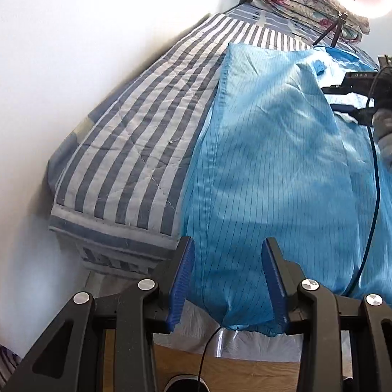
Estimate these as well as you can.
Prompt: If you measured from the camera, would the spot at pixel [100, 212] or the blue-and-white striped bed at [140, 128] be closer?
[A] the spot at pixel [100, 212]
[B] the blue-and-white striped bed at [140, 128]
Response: [A]

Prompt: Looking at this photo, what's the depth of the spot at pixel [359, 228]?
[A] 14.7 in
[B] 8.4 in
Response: [B]

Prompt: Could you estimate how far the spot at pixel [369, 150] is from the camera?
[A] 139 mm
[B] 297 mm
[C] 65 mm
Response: [B]

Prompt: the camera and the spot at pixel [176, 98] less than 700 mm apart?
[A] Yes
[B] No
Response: [A]

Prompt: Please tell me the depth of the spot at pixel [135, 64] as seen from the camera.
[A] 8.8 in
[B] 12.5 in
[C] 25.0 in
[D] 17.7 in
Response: [B]

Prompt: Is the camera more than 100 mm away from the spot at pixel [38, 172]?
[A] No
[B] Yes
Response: [B]

